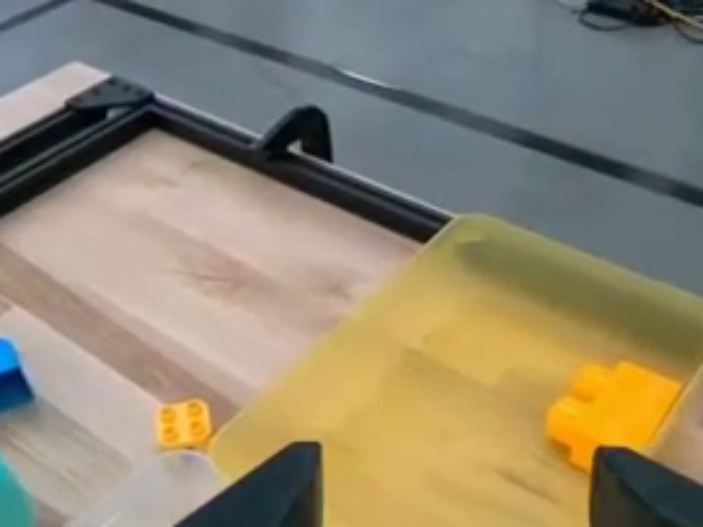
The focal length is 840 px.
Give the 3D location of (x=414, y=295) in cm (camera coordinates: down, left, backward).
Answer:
(2.2, -4.2, -54.6)

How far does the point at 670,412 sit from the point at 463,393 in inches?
5.02

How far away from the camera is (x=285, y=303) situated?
606 millimetres

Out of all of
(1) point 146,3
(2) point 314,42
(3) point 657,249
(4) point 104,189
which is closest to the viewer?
(4) point 104,189

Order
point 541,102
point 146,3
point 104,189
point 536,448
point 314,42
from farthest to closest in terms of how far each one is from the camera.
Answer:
point 146,3 > point 314,42 > point 541,102 > point 104,189 > point 536,448

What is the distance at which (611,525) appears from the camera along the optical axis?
9.4 cm

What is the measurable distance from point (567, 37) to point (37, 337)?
102.65 inches

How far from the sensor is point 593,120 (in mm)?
2456

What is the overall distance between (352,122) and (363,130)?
0.171ft

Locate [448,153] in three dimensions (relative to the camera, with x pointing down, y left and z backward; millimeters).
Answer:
(-304, -275, -2380)

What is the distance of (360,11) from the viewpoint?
3182 mm

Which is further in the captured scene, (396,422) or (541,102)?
(541,102)

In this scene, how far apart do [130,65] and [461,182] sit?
4.493 ft

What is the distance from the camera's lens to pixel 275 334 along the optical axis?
58.0 centimetres

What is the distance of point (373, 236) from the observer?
25.89 inches

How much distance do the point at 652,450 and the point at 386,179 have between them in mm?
1885

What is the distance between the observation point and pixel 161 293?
0.624m

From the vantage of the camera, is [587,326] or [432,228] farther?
[432,228]

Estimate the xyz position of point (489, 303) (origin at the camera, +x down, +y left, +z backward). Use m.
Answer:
(0.028, -0.096, -0.579)

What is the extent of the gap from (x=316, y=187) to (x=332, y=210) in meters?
0.027

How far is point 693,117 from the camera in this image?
242.3 cm

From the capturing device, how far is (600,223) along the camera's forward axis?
2077 millimetres

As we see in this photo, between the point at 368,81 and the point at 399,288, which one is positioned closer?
the point at 399,288
